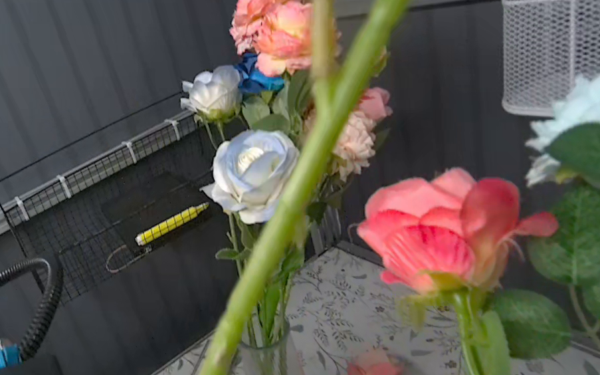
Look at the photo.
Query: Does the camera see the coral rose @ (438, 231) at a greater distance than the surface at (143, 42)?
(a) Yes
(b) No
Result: (b)
